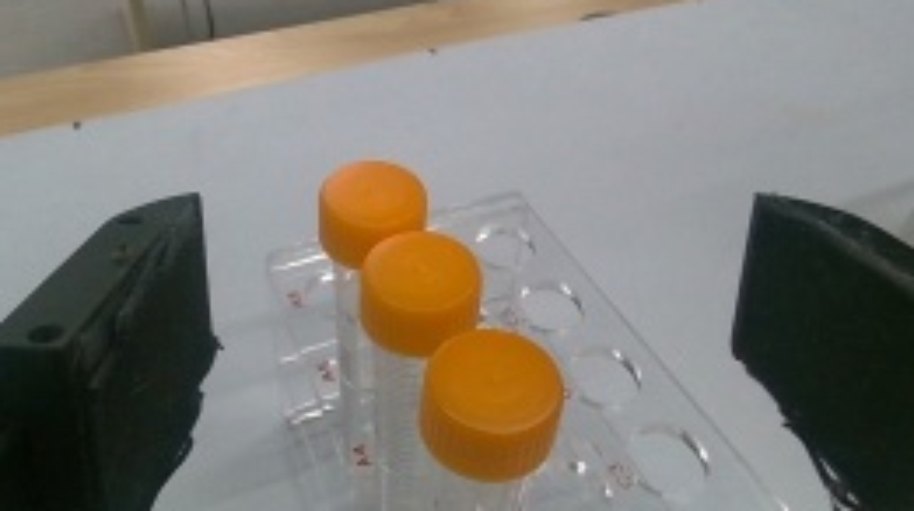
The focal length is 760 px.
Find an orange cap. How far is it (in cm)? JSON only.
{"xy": [492, 390], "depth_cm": 11.0}
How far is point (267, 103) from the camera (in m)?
0.399
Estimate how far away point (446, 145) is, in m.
0.372
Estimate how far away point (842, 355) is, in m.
0.083
